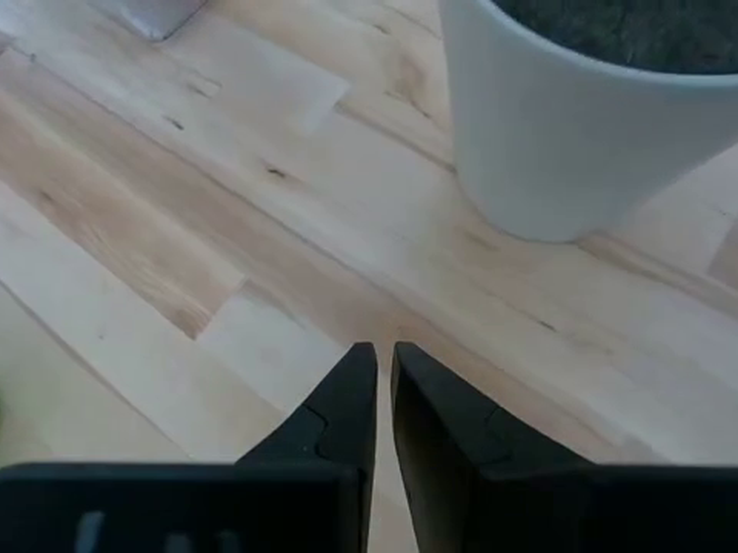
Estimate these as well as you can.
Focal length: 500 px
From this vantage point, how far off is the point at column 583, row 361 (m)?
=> 0.240 m.
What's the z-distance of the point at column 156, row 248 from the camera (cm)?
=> 27.8 cm.
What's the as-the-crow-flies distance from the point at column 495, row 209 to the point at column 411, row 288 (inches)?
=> 2.2 in.
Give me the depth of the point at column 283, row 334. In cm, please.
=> 25.5 cm.
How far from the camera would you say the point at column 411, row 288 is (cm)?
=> 25.9 cm.
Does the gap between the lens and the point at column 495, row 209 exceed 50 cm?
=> Nope.
